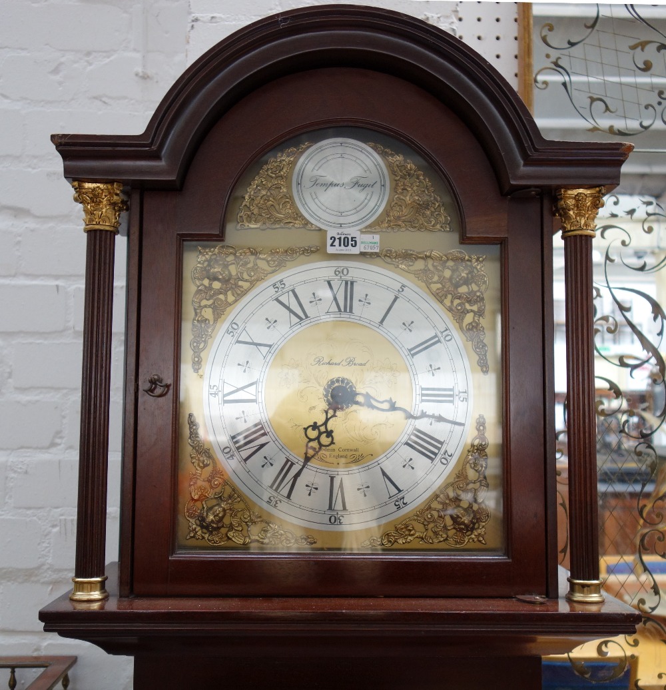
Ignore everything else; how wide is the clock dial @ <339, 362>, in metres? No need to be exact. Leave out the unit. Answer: 0.27
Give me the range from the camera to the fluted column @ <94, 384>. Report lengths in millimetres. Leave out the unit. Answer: 967
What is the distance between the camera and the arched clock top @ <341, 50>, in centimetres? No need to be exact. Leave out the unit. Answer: 99
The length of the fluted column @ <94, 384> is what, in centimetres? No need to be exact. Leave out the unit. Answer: 35
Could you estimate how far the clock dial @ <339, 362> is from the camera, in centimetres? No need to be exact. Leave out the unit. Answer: 100
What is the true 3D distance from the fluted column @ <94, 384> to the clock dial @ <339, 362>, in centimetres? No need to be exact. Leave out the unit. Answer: 21
